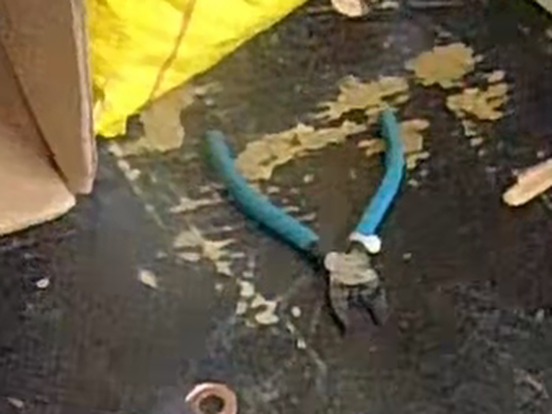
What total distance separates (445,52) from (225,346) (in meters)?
0.215

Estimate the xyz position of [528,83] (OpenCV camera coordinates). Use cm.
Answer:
(12.7, -6.2, 55.1)

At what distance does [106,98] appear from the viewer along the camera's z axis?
1.663 ft

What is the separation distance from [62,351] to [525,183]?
0.228m

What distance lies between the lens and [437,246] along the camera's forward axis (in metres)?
0.480

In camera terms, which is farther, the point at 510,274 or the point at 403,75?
the point at 403,75

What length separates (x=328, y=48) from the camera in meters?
0.566

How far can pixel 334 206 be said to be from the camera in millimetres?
493

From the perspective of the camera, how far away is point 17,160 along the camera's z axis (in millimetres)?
512

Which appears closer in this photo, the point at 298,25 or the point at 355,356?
the point at 355,356

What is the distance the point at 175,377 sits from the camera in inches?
17.01

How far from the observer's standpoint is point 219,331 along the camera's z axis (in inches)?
17.66

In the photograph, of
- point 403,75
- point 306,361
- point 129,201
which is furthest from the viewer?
point 403,75

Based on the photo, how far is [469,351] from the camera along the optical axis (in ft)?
1.468

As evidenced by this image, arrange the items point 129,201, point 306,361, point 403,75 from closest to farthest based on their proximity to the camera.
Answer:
point 306,361
point 129,201
point 403,75

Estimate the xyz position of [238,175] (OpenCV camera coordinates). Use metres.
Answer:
(-0.018, -0.015, 0.501)

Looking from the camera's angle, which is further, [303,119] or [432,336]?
[303,119]

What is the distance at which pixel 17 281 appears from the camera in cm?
45.7

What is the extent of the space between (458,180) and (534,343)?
3.60 inches

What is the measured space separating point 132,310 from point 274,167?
0.103 metres

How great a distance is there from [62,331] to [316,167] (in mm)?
146

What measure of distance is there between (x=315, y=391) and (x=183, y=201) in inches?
4.45

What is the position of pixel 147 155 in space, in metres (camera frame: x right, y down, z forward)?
(-0.062, -0.025, 0.510)
